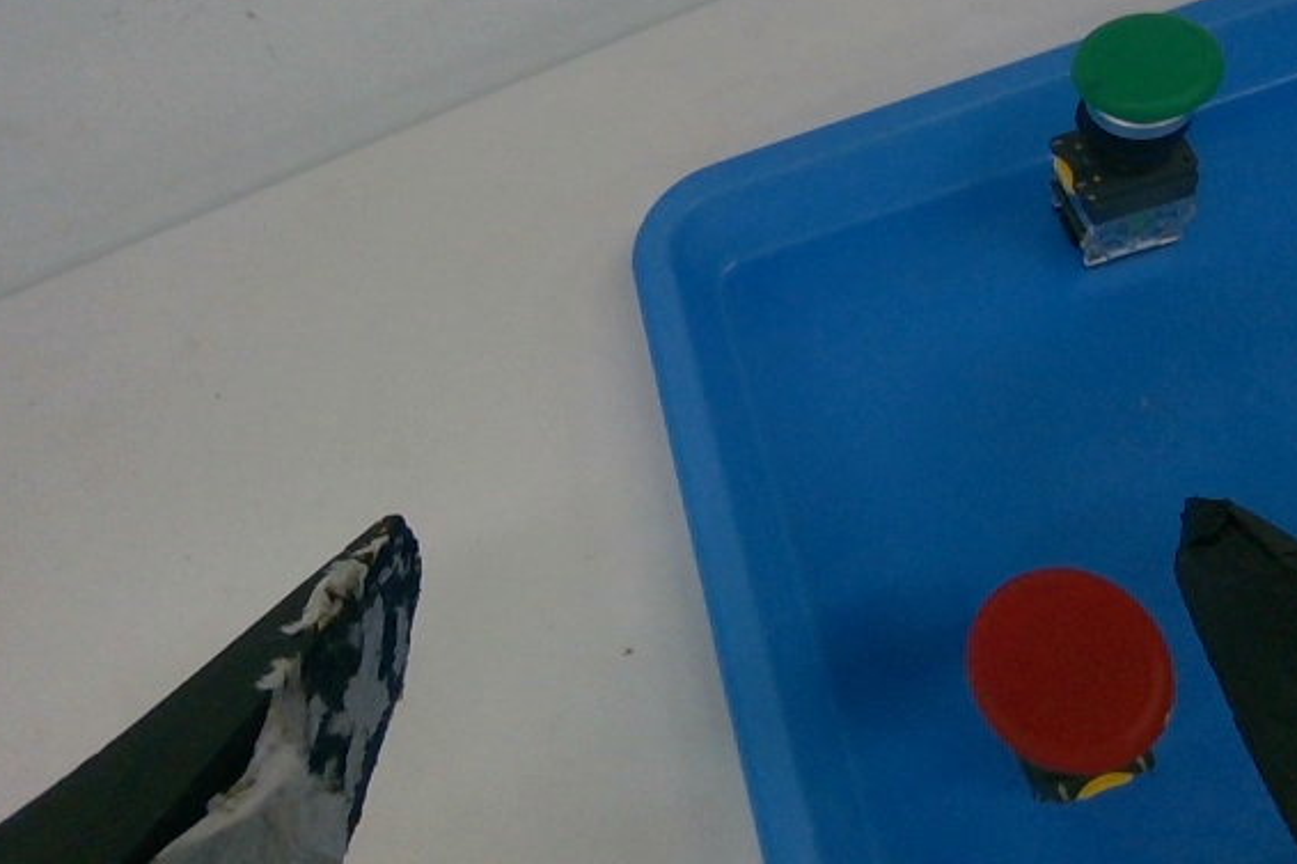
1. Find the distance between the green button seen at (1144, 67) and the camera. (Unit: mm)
around 248 mm
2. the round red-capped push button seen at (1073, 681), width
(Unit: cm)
around 4 cm
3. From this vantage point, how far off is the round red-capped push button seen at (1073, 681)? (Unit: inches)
around 7 in
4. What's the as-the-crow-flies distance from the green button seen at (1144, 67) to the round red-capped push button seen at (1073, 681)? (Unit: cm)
around 16 cm
